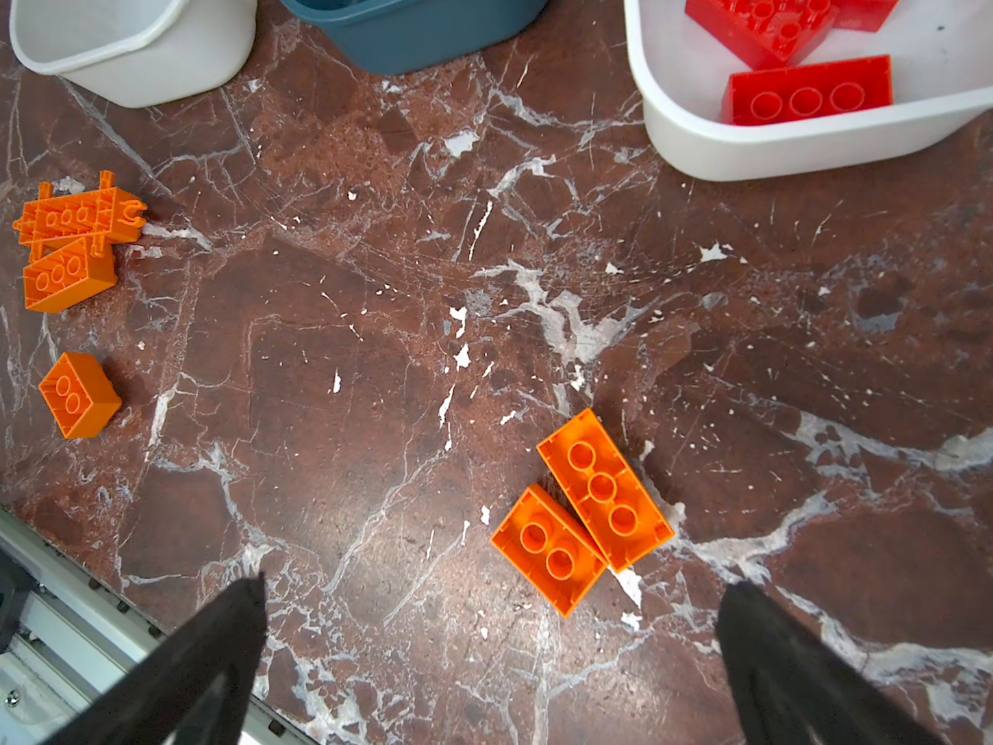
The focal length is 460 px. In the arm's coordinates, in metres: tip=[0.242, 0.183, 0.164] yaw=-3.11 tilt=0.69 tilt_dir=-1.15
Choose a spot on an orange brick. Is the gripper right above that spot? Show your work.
Orange brick: at (613, 503)
Spot straight below the gripper: (563, 498)
Error right in the image: about 0.023 m
Error up in the image: about -0.002 m
Image right, in the arm's axes = (cos(yaw), sin(yaw)) = (cos(-3.11), sin(-3.11)) = (-1.000, -0.032)
Image up, in the arm's axes = (-sin(yaw), cos(yaw)) = (0.032, -1.000)
Move = error right * image right + error up * image up = 0.023 * (-1.000, -0.032) + (-0.002) * (0.032, -1.000) = (-0.023, 0.001) m
Goal = tip + move = (0.242, 0.183) + (-0.023, 0.001) = (0.219, 0.184) m
Distance to move = sqrt((-0.023)^2 + 0.001^2) = 0.023 m
Lined up (within 0.02 m)? 0.023 >= 0.02, so no
